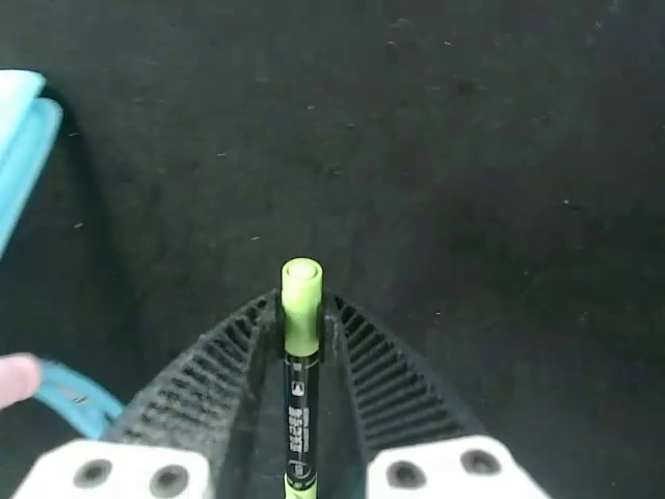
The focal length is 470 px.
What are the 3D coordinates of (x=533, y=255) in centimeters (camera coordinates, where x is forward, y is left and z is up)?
(20.6, -9.0, -0.5)

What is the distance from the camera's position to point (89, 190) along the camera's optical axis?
0.230m

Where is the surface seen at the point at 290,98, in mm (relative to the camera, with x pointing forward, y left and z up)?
(225, 18, 70)

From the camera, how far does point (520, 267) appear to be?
206mm

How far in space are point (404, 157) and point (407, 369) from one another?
135 mm

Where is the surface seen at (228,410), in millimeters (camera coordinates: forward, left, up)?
(89, 19, -31)

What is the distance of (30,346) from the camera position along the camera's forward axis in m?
0.224

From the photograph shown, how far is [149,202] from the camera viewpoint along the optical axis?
0.742ft

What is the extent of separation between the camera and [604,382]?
7.78 inches

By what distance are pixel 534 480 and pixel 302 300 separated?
144 millimetres

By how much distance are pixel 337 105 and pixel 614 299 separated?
149 millimetres

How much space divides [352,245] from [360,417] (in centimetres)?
12.9

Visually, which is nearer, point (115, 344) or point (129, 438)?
point (129, 438)

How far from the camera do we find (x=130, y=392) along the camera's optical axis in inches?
8.53

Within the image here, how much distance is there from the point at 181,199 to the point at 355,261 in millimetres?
89

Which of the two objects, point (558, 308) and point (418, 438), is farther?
point (558, 308)

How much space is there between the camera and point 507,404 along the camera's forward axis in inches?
7.90

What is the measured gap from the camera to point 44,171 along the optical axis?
9.18 inches

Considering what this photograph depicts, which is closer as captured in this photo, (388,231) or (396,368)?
(396,368)

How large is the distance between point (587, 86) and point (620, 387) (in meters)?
0.131

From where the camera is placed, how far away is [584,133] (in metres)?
0.209
